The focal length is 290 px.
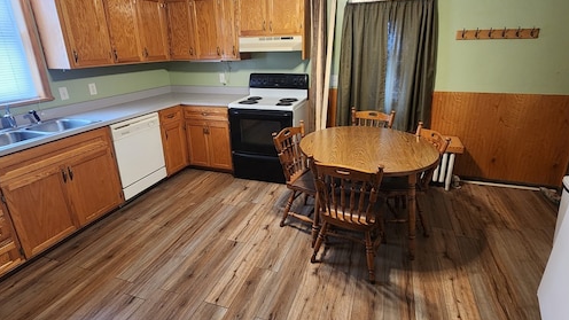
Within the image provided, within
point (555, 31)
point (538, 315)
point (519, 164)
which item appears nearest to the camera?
point (538, 315)

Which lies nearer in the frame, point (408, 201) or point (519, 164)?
point (408, 201)

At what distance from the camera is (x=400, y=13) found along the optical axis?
2875 millimetres

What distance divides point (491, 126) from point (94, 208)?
3922 mm

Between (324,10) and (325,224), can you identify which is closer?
(325,224)

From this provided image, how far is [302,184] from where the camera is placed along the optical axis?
236 centimetres

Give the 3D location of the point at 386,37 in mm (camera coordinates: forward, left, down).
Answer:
(2998, -1063, -1289)

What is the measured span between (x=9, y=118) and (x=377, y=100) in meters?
3.39

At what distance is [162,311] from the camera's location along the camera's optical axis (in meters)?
1.85

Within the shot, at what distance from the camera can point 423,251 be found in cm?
227

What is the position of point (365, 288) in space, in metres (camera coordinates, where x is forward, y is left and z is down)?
(1.97, -0.53, 0.83)

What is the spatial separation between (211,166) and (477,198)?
2.93m

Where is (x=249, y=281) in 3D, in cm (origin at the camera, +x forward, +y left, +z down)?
(204, 23, 81)

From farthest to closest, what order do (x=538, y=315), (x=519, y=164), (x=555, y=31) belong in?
(x=519, y=164)
(x=555, y=31)
(x=538, y=315)

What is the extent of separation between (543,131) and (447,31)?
1.38 meters

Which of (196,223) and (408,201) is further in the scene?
(196,223)

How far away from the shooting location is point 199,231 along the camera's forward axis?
2589 mm

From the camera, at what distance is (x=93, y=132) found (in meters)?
2.50

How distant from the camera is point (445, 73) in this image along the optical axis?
301 cm

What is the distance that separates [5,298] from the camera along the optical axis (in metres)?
1.97

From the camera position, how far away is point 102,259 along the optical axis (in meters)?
2.28

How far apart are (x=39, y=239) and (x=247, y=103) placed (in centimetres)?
211

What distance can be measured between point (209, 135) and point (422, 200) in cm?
244
